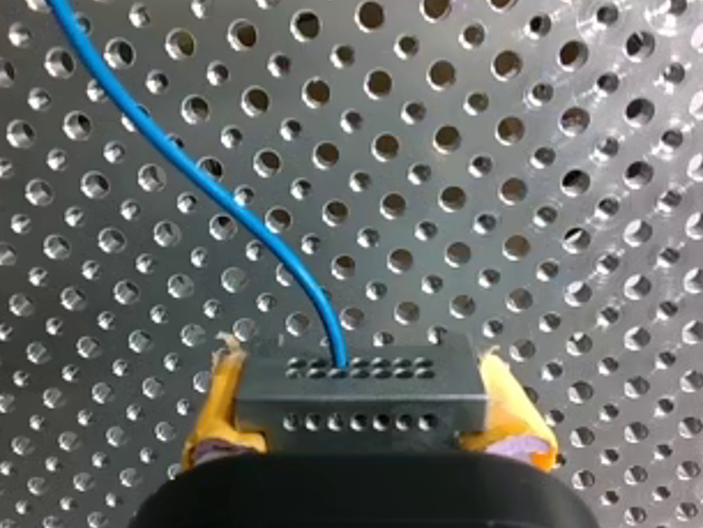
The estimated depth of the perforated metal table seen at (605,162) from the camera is 0.229 m.
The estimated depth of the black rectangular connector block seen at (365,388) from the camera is 0.118 m.
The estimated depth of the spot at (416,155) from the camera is 0.231 m.
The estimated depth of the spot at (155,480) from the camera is 0.282 m.
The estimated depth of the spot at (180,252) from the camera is 0.246 m.
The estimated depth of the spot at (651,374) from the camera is 0.255 m.
